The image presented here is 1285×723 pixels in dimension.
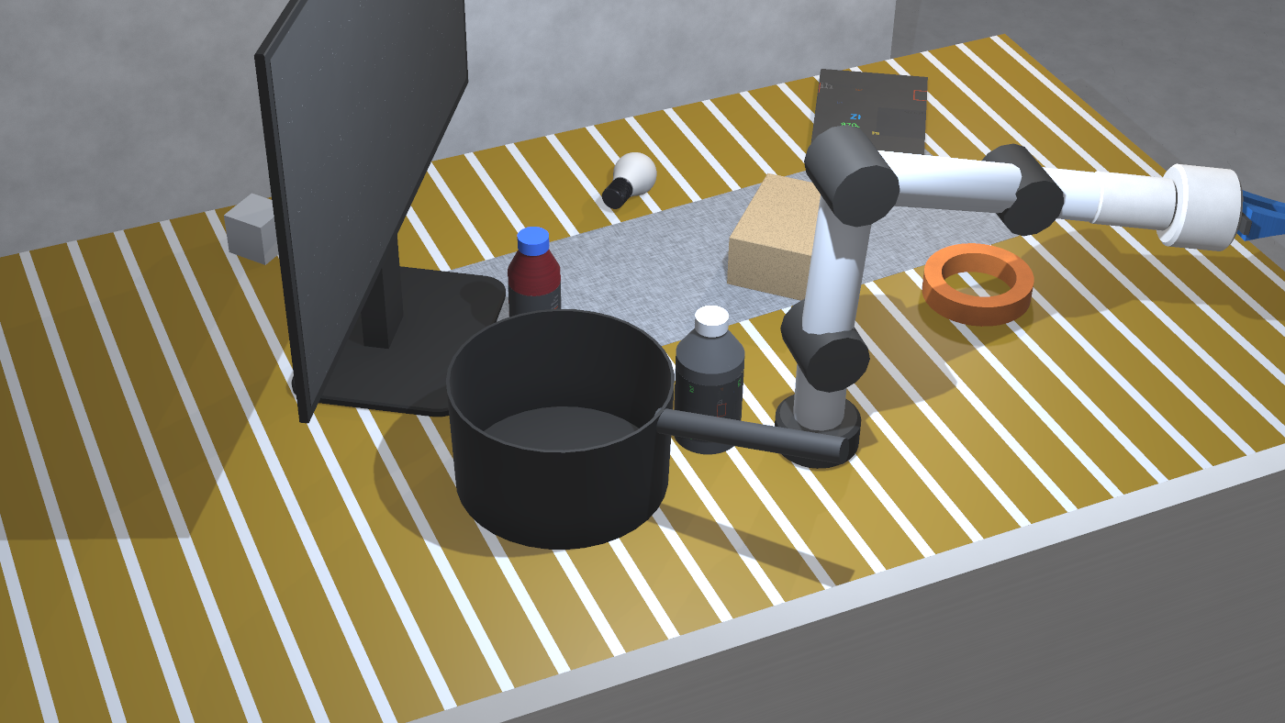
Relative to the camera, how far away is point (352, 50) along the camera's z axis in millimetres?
1669

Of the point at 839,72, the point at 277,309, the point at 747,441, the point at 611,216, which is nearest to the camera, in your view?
the point at 747,441

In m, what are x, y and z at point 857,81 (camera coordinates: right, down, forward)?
(0.253, -0.330, 2.345)

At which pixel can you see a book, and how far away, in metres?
[874,107], 2.298 metres

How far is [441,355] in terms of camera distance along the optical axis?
6.346ft

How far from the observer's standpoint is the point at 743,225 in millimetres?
2029

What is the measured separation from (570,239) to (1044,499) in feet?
1.95

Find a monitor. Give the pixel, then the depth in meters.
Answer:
(354, 194), 1.724 meters

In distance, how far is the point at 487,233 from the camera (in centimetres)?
211.5

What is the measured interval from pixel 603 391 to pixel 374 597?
311mm

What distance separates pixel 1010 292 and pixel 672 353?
1.145 feet

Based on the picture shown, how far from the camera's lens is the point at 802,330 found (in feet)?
5.79

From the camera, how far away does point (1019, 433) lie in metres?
1.87

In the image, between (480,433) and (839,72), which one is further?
(839,72)

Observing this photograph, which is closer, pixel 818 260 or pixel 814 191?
pixel 818 260

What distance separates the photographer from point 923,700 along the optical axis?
48.19 inches

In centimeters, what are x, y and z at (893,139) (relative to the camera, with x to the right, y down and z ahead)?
(28.3, -25.1, 224.6)

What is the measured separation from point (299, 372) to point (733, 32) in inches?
46.20

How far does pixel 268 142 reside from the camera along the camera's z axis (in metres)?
1.50
